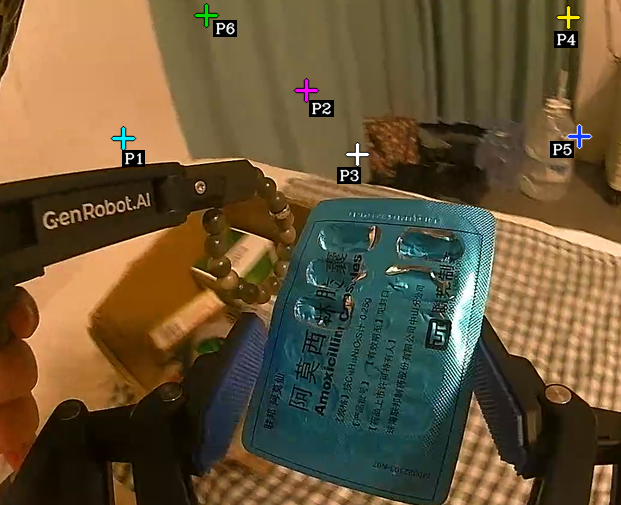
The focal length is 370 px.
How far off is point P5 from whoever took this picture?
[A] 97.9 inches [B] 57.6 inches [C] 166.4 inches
[B]

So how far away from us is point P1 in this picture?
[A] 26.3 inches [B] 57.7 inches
[A]

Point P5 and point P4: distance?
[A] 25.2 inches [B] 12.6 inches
[A]

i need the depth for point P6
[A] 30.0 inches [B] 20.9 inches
[A]

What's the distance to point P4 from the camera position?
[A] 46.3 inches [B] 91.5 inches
[A]

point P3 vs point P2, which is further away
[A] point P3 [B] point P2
[A]

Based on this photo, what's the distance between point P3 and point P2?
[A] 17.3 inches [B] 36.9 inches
[A]

